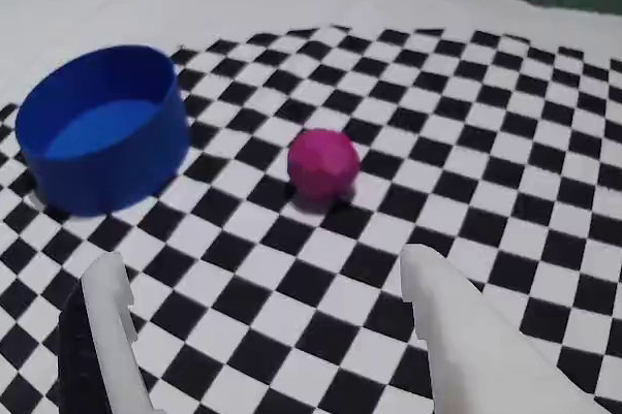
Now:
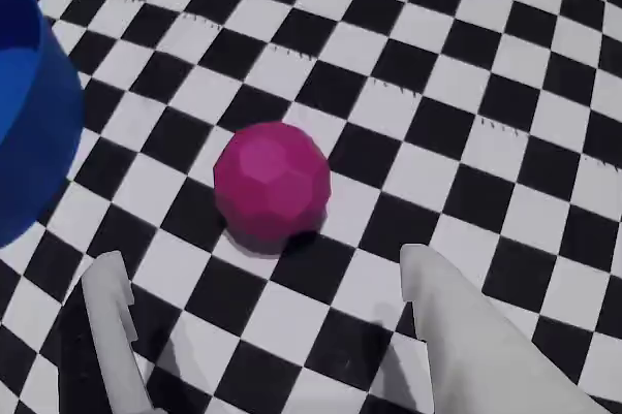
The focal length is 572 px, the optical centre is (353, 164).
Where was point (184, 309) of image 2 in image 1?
[258, 242]
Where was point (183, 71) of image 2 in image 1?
[262, 119]
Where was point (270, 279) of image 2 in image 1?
[319, 226]
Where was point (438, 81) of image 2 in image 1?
[429, 128]
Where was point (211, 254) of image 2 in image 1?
[280, 214]
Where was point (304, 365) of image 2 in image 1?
[339, 273]
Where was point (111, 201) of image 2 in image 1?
[210, 185]
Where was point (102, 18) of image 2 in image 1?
[202, 87]
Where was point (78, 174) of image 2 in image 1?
[185, 171]
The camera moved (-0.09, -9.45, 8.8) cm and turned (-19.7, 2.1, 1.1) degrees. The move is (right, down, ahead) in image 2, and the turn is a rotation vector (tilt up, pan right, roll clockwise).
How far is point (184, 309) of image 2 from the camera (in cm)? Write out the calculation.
In image 1: (258, 242)
Lens distortion: too large to triangulate
Estimated depth ≈ 16.0 cm
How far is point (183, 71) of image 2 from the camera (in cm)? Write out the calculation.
In image 1: (262, 119)
Lens distortion: too large to triangulate
Estimated depth ≈ 19.9 cm
